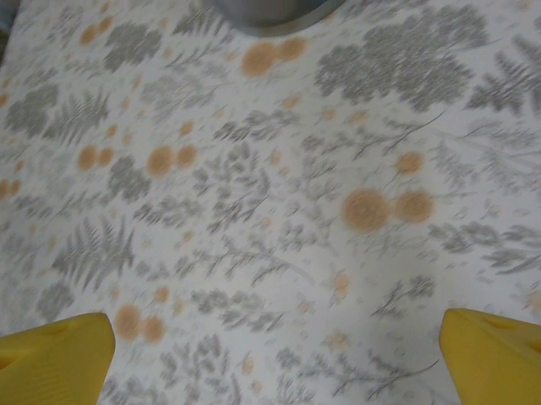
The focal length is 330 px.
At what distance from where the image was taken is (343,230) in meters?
0.295

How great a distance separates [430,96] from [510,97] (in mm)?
59

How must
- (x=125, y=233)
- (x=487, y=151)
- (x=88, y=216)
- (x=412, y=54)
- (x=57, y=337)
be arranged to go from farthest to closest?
(x=88, y=216), (x=125, y=233), (x=412, y=54), (x=487, y=151), (x=57, y=337)

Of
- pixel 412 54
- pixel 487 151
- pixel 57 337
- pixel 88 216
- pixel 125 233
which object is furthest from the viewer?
pixel 88 216

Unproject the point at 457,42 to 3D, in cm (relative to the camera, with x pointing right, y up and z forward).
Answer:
(16.4, 14.2, 29.0)

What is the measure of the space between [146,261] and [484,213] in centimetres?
34.3

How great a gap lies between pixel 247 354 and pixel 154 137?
0.944 feet

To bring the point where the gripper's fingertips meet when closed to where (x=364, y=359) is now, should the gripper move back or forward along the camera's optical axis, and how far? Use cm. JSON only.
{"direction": "forward", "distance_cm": 16.9}

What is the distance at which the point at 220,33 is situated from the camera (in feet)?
1.380

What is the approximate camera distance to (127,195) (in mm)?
425

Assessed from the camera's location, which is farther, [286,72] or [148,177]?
[148,177]

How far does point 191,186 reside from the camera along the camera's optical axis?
0.382 meters

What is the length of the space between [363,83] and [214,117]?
173mm

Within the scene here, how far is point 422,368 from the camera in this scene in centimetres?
24.5

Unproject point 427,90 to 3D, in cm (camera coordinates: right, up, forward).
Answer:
(13.7, 9.9, 29.1)

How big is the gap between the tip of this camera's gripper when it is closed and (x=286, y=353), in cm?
22.0

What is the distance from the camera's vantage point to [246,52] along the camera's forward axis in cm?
39.4

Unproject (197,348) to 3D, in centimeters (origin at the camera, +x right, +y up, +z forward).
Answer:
(-7.6, -14.7, 33.0)

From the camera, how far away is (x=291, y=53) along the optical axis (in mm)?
365

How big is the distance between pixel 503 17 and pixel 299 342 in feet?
1.081

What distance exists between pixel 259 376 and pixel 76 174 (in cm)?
38.9

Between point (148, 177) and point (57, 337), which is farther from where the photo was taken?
point (148, 177)

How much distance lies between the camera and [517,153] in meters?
0.250

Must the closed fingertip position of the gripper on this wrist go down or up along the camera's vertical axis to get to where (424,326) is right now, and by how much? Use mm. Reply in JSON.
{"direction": "down", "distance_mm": 59}

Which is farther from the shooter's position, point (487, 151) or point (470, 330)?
point (487, 151)

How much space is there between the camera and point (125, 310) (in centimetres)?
38.1

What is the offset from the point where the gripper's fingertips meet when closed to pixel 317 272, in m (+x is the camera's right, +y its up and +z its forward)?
(0.039, -0.027, 0.202)
